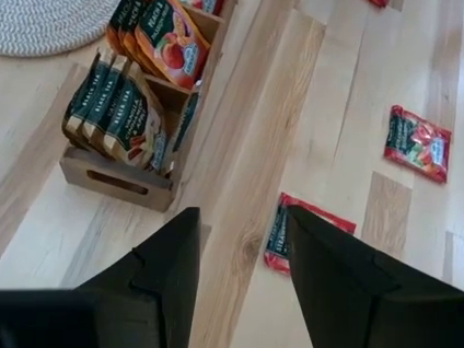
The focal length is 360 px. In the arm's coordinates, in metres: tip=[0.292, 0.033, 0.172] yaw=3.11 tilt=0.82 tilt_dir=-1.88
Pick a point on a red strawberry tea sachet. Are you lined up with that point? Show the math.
Red strawberry tea sachet: pixel (419, 141)
Going straight down, the gripper lands at: (162, 283)
Gap right in the image ≈ 0.259 m
Gap up in the image ≈ 0.144 m
Image right, in the arm's axes = (cos(yaw), sin(yaw)) = (cos(3.11), sin(3.11)) = (-1.000, 0.032)
Image up, in the arm's axes = (-sin(yaw), cos(yaw)) = (-0.032, -1.000)
Move = gap right × image right + gap up × image up = 0.259 × (-1.000, 0.032) + 0.144 × (-0.032, -1.000) = (-0.264, -0.136) m
Target = tip + move = (0.292, 0.033) + (-0.264, -0.136) = (0.028, -0.103) m
Length of the move = √((-0.264)² + (-0.136)²) = 0.297 m
Lined up (within 0.02 m)? 0.297 ≥ 0.02, so no
